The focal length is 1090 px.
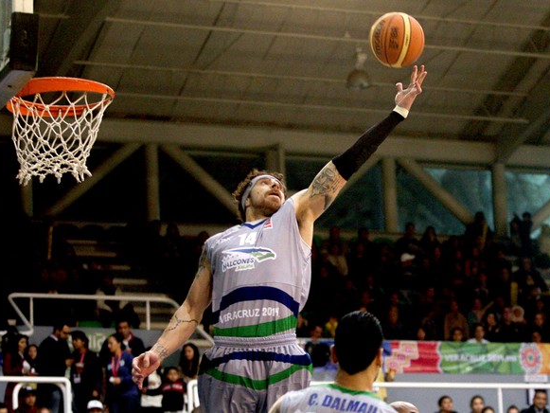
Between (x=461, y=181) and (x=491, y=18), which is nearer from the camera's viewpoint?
(x=491, y=18)

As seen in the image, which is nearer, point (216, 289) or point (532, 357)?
point (216, 289)

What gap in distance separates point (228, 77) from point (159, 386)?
9.27 m

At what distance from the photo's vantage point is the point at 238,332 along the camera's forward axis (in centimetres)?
560

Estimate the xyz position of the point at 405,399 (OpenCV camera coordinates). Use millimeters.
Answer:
(1749, 2579, 14580)

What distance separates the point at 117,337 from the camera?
1382 cm

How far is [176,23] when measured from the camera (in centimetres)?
1911

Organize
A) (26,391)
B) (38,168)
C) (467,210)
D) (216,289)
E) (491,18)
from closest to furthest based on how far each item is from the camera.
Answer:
1. (216,289)
2. (38,168)
3. (26,391)
4. (491,18)
5. (467,210)

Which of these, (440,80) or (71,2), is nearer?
(71,2)

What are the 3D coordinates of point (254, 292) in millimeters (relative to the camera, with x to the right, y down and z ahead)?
(-107, 441, 5614)

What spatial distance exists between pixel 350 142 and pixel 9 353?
11.3 meters

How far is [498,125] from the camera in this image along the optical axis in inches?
941

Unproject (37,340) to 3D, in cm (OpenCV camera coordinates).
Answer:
(-325, 183, 1493)

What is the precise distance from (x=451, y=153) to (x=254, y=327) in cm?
1901

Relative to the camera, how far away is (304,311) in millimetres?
18512

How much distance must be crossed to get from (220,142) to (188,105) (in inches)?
39.8

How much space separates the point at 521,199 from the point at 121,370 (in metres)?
14.3

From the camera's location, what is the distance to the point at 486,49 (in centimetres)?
2100

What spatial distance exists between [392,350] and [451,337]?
209 centimetres

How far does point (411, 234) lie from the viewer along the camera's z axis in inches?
838

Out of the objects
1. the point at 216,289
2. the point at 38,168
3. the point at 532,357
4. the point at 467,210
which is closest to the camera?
the point at 216,289

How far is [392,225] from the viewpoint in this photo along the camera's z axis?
2332cm

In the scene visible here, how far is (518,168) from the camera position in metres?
25.0
